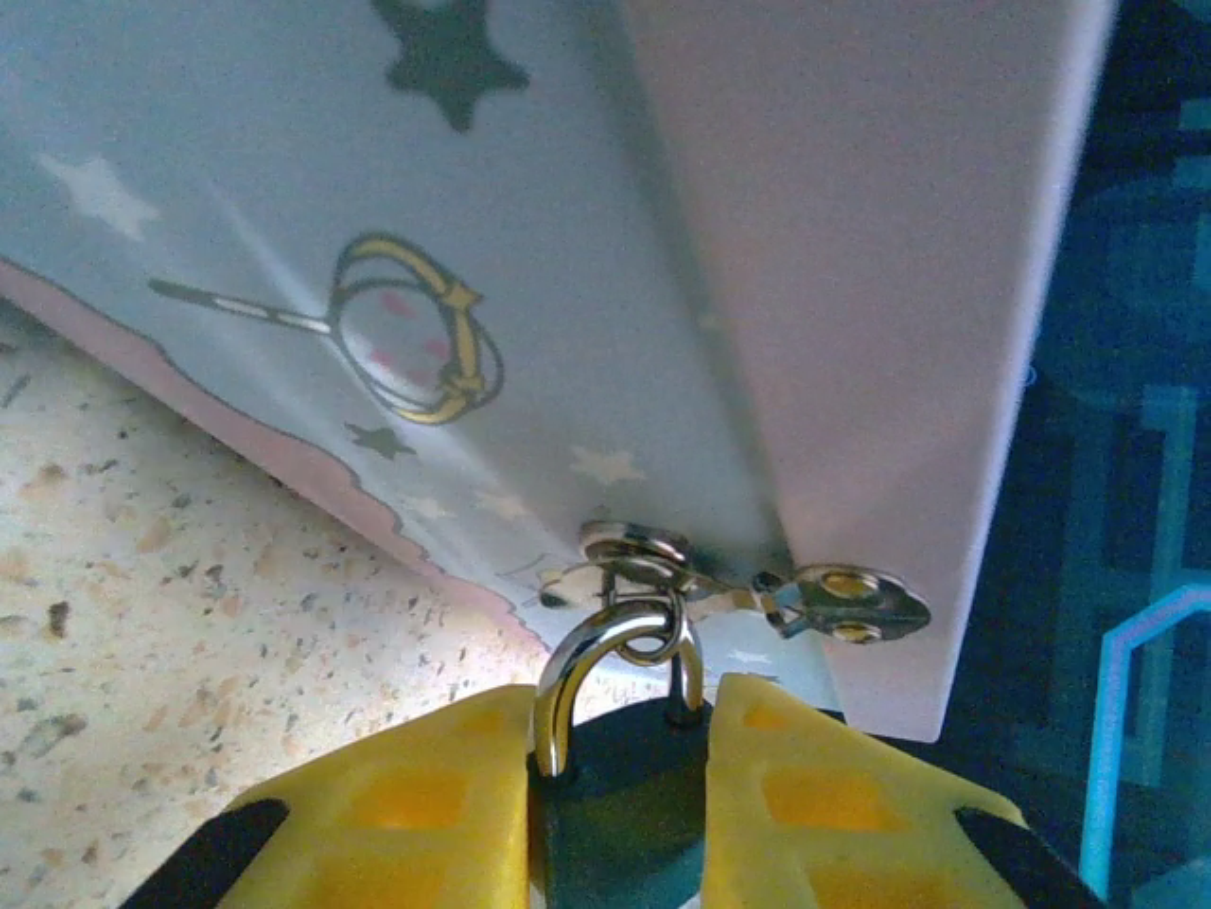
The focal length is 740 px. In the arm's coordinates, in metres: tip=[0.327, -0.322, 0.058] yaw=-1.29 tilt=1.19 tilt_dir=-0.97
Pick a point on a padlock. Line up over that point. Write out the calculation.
Padlock: pixel (615, 781)
Where the gripper would land: (615, 724)
Gap right in the picture ≈ -0.010 m
Gap up in the picture ≈ 0.000 m
Picture right, in the arm's axes = (cos(yaw), sin(yaw)) = (cos(-1.29), sin(-1.29)) = (0.277, -0.961)
Picture up, in the arm's axes = (-sin(yaw), cos(yaw)) = (0.961, 0.277)
Move = gap right × picture right + gap up × picture up = -0.010 × (0.277, -0.961) + 0.000 × (0.961, 0.277) = (-0.003, 0.010) m
Target = tip + move = (0.327, -0.322) + (-0.003, 0.010) = (0.324, -0.312) m
Length of the move = √((-0.003)² + 0.010²) = 0.010 m
Lined up before moving (within 0.02 m)? 0.010 < 0.02, so yes
